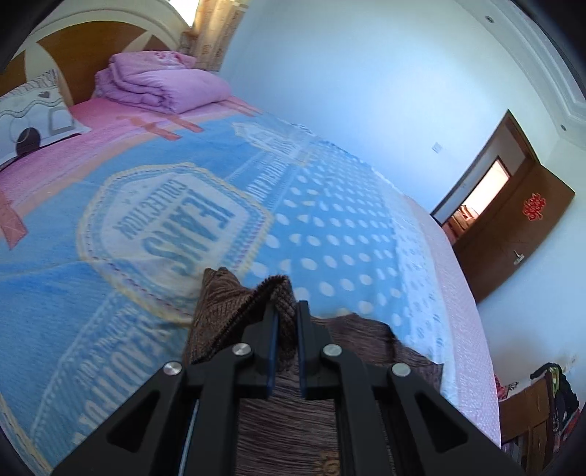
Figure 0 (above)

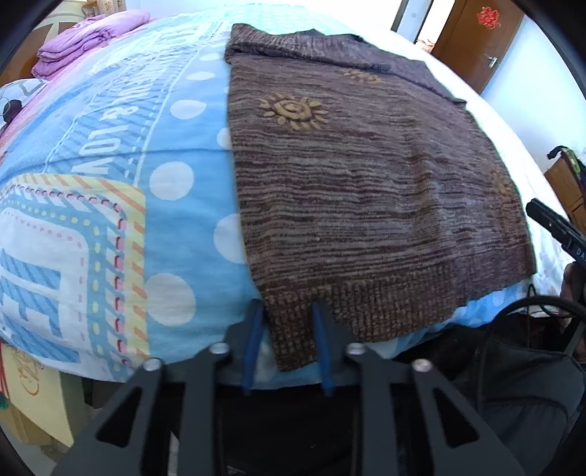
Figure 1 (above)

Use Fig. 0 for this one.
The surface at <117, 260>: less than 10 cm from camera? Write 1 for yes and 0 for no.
0
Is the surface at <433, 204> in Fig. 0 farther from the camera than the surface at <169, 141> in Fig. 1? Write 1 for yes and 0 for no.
1
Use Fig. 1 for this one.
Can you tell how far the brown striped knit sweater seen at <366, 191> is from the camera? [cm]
14
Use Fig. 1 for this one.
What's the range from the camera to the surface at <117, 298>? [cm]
10
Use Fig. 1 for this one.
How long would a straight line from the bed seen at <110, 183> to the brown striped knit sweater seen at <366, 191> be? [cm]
17
